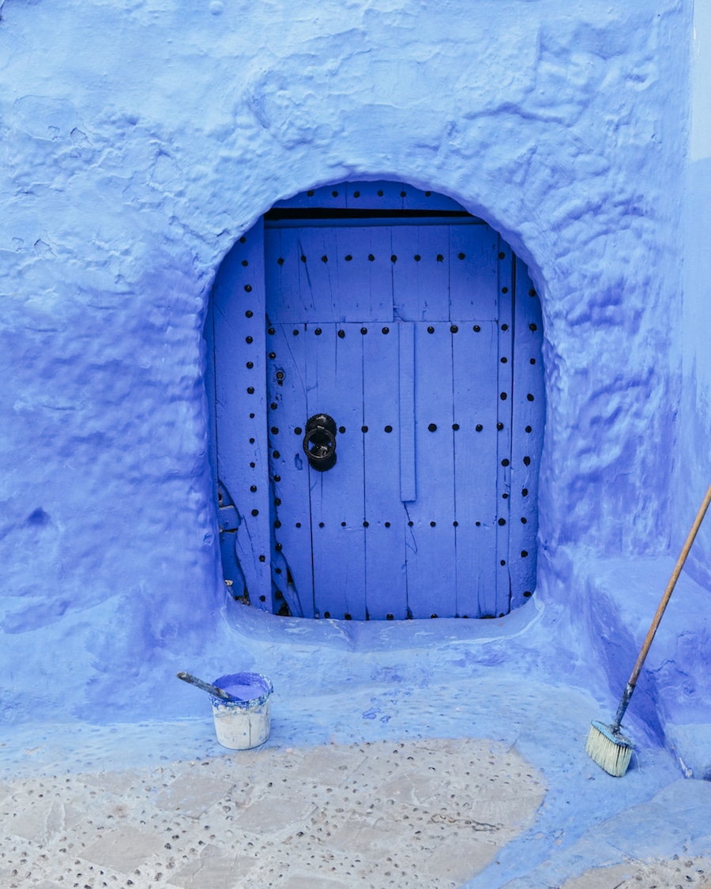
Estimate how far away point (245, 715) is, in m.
2.67
